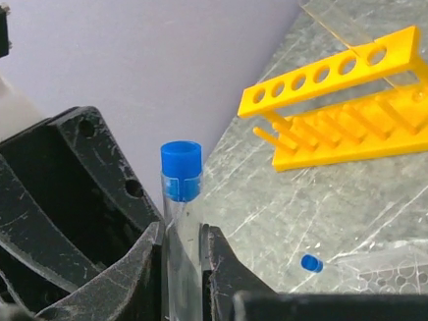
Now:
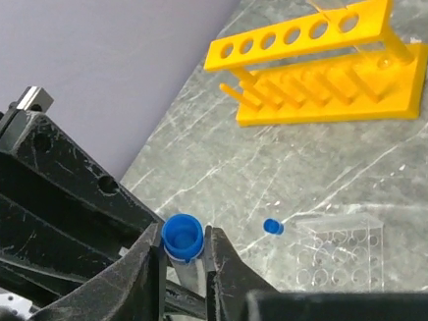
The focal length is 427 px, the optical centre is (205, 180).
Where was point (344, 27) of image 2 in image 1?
[372, 60]
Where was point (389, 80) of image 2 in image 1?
[426, 112]
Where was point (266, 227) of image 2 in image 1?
[304, 264]
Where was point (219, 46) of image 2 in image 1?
[251, 93]
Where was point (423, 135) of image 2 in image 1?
out of view
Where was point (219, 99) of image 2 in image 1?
[255, 147]
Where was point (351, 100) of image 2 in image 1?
[388, 134]
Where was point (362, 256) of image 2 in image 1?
hidden
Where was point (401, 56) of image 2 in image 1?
out of view
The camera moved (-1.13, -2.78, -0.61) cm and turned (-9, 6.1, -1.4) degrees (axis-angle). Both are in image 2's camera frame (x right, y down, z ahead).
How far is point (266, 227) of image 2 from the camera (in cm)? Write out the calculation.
Match in image 1: (304, 264)
Lens distortion: small
Without the rotation = (304, 264) rotated by (9, -6.1, 1.4) degrees = (254, 197)
Disparity in y = 197 - 227 = -30 px
Pixels from centre = 197 - 180 = 17 px
Depth = (focal length × move down - pixels from centre × move ahead) / disparity = (427 × (-2.78) - 17 × (-0.61)) / (-30) = (-1187.06 - (-10.37)) / (-30) = -1176.69 / (-30) = 39.2 cm
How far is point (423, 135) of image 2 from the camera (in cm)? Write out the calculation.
Match in image 1: out of view, so can't triangulate
Estimated depth ≈ 39.9 cm
